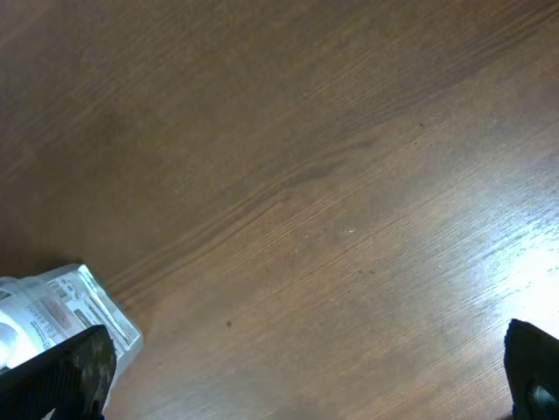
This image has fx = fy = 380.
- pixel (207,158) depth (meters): 0.366
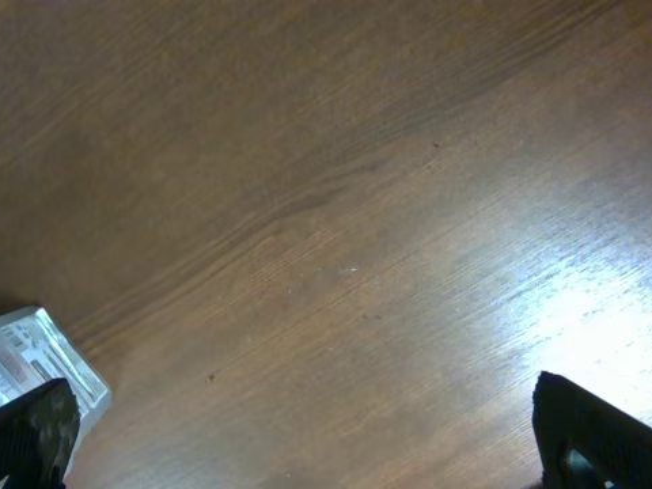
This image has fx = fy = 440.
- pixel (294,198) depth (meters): 0.359
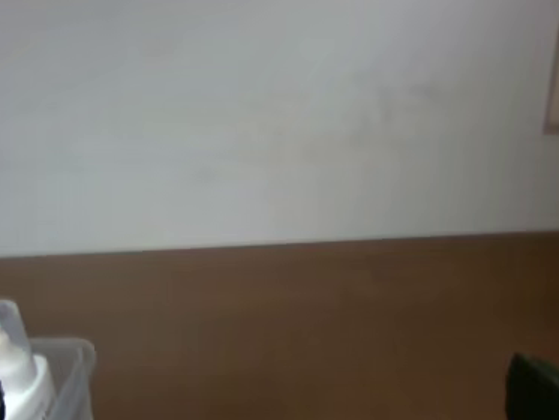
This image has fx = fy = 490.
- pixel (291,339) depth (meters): 0.453
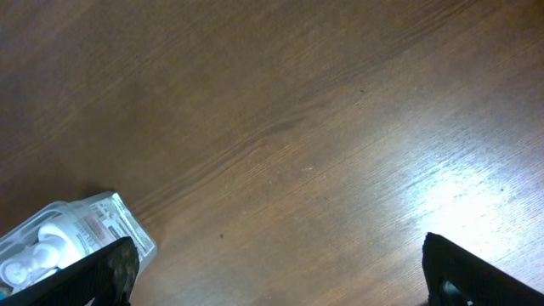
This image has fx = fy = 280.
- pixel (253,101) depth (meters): 0.358
